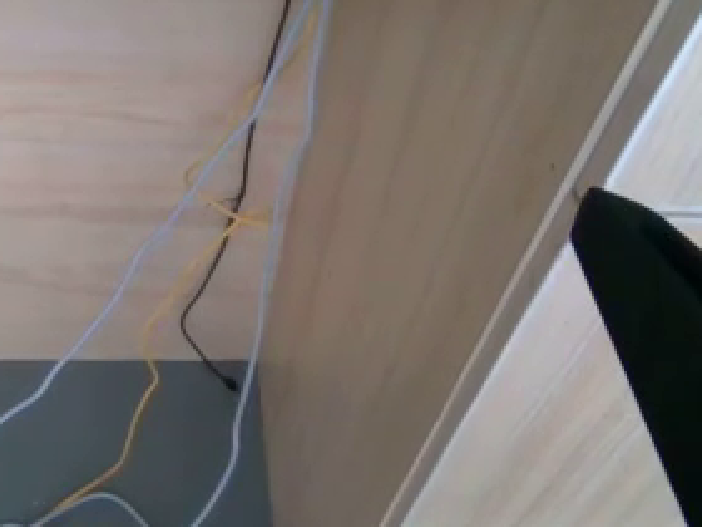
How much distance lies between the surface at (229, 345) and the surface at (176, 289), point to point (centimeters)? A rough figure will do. Close to 16 cm.
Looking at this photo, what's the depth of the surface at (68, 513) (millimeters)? Depth: 1225 mm.
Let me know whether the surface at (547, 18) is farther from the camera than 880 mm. Nope.
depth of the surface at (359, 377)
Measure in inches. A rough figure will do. Somewhere near 34 in.
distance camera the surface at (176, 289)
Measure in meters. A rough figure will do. Around 1.28 m.
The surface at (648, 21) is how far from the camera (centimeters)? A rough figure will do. About 43 cm from the camera.
